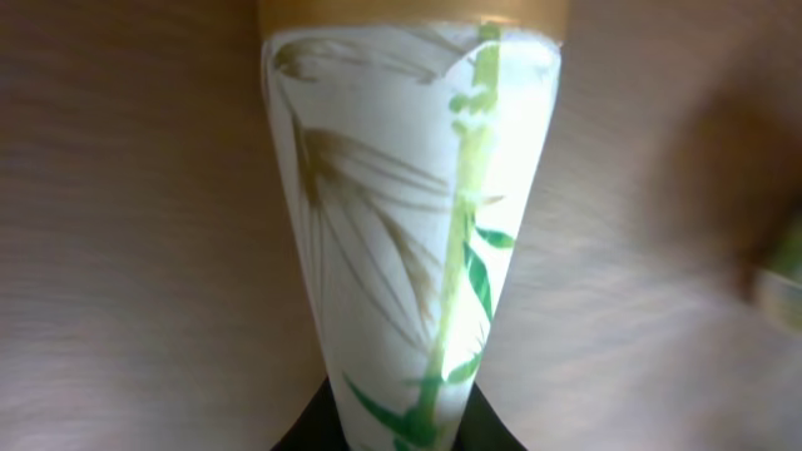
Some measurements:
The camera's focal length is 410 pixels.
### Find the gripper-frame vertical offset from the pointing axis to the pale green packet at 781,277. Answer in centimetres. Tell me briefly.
Move the gripper 2.0 cm down.

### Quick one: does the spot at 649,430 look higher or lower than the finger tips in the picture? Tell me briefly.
The spot at 649,430 is lower in the picture.

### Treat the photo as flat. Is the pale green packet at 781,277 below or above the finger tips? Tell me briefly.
The pale green packet at 781,277 appears above the finger tips in the photo.

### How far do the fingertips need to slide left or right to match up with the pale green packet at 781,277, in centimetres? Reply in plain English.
For the pale green packet at 781,277: 15.8 cm to the right.

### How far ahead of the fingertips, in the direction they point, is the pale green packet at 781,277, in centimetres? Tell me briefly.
Still 7.1 cm.

